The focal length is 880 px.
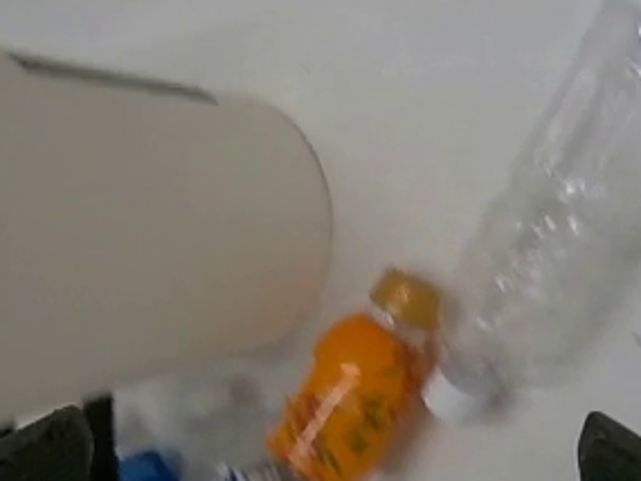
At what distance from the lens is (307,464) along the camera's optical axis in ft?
1.481

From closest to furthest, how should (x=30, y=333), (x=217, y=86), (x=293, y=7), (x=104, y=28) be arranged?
(x=30, y=333)
(x=293, y=7)
(x=217, y=86)
(x=104, y=28)

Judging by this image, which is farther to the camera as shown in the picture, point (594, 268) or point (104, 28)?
point (104, 28)

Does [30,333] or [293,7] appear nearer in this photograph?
[30,333]

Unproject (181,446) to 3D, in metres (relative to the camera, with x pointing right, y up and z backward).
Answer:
(-0.099, -0.148, -0.625)

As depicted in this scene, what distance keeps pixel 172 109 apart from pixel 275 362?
184 mm

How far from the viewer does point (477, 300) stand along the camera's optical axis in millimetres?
466

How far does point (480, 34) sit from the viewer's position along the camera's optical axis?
0.457m

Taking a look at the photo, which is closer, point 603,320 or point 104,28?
point 603,320

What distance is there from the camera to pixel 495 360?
1.512 feet

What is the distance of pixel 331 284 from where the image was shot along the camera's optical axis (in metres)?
0.529

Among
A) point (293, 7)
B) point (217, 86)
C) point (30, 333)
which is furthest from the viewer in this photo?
point (217, 86)

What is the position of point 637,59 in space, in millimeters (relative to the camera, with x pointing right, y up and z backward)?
(146, 83, -406)

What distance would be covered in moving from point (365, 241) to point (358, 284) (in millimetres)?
26

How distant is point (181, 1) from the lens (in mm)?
593

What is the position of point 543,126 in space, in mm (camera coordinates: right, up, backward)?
(110, 55, -438)

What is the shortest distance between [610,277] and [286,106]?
0.734ft

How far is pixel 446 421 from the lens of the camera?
0.482 meters

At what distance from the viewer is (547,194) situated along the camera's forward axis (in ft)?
1.435

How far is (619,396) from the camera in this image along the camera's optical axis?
41.8 centimetres

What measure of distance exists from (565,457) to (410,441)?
9.6cm

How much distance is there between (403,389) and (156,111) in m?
0.186

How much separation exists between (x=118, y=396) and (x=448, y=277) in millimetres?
308
